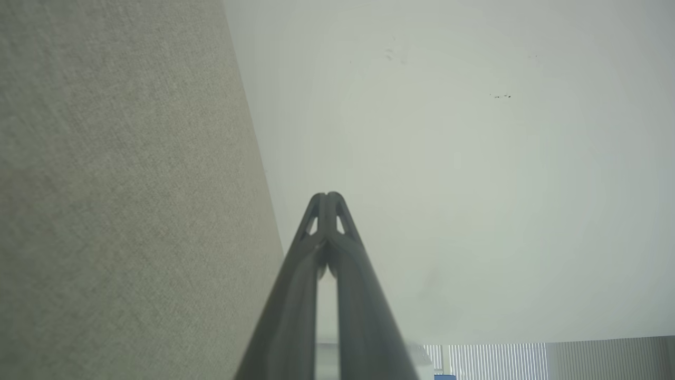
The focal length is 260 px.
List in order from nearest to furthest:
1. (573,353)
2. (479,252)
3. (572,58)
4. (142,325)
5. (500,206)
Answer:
(142,325) → (572,58) → (500,206) → (479,252) → (573,353)

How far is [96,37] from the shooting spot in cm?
13.5

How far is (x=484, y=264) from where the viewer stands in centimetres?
77.8

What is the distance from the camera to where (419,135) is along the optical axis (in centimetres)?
60.9

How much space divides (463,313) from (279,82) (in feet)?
3.071

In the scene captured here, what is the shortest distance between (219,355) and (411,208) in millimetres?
561

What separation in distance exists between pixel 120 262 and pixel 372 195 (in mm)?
597

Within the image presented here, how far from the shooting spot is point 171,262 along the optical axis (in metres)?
0.191

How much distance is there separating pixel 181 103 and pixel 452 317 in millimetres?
1022

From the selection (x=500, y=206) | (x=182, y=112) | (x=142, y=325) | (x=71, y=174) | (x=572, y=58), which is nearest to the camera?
(x=71, y=174)

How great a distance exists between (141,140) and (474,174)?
26.12 inches

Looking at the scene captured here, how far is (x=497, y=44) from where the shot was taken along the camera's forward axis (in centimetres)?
49.9

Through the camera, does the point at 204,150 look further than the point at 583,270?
No

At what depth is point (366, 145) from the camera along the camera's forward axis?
0.635 m

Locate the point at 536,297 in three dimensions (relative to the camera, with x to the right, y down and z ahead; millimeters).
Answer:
(658, 383, 824)

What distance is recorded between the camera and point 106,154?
142 mm

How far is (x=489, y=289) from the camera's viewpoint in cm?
82.5

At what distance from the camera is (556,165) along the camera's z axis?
0.610 meters

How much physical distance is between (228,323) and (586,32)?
766 mm

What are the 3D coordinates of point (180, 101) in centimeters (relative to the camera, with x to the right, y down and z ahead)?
(-12.6, -6.5, 20.3)

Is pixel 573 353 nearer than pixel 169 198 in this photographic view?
No

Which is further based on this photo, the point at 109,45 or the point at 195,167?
the point at 195,167

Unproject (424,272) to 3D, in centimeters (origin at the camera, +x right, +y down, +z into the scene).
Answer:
(27.3, 28.2, 80.0)
